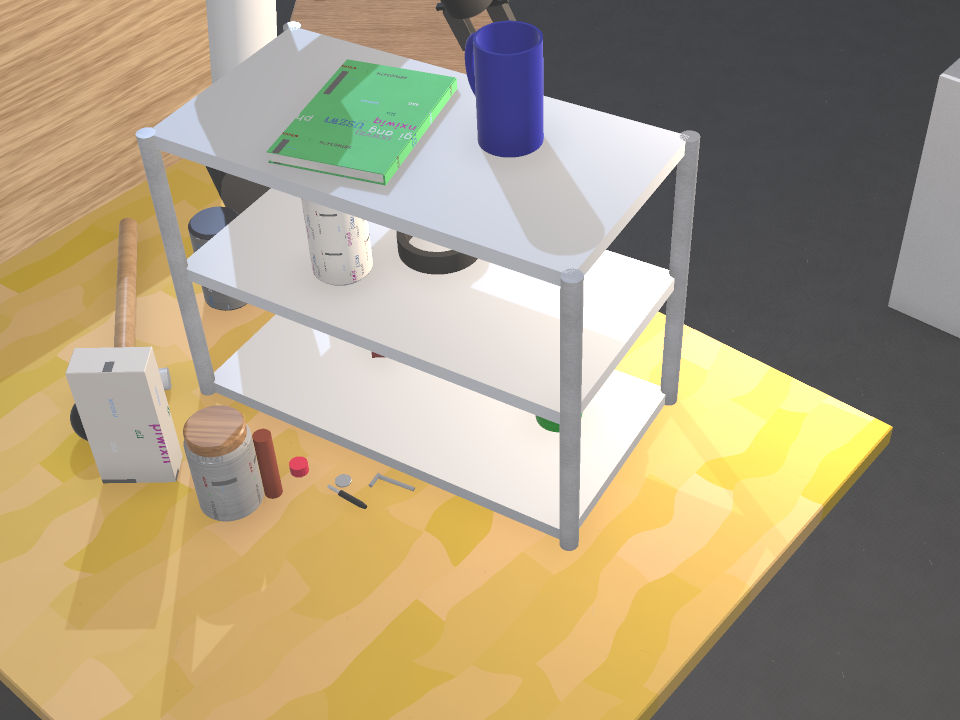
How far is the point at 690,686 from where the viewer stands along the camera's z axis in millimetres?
2016

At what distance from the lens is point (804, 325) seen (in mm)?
2615

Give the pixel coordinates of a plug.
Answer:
[348,497]

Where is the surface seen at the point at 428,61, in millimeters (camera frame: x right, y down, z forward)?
(-98, -571, 2523)

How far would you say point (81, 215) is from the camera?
1943 millimetres

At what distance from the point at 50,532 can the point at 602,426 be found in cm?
61.7

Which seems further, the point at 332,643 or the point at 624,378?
the point at 624,378

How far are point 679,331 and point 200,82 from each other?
93.4 centimetres

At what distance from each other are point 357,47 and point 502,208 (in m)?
0.344

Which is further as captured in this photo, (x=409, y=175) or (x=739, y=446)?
(x=739, y=446)

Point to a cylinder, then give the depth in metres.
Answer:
(267,463), 1.414 metres

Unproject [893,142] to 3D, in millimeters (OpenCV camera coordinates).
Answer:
(963, -507, 3073)

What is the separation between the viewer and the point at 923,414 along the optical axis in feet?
7.946

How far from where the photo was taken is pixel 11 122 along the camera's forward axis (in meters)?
1.782

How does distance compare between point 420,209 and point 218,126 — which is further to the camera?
point 218,126

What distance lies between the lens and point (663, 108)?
3218 millimetres

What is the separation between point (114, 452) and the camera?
1.443 meters

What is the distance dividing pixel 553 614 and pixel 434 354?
0.287 meters

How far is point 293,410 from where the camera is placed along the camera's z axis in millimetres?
1529
